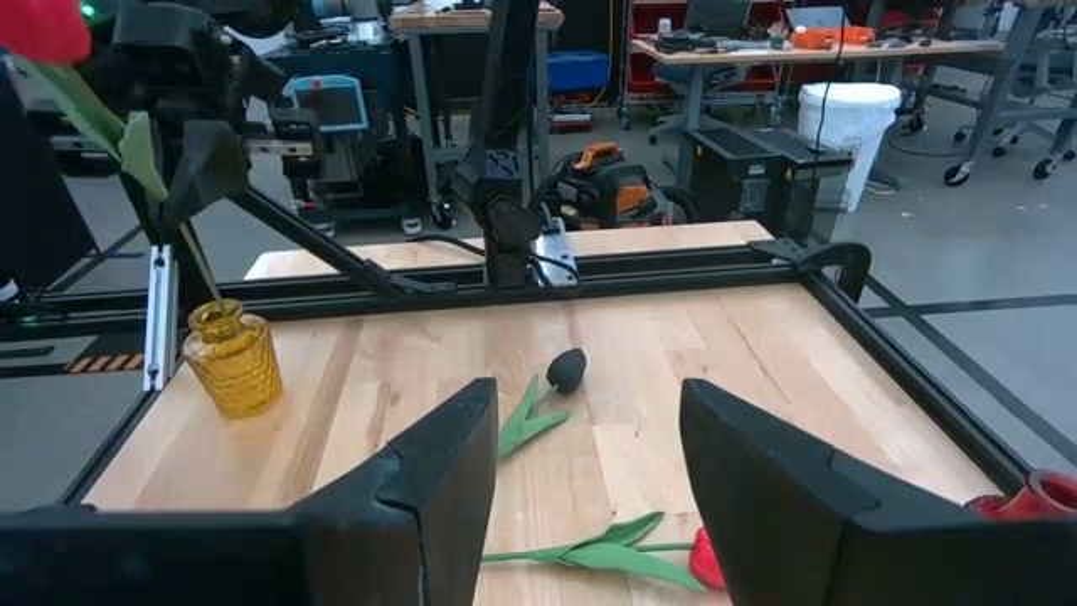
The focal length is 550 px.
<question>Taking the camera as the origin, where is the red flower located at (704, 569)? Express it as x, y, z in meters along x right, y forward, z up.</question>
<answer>(0.106, 0.353, -0.172)</answer>
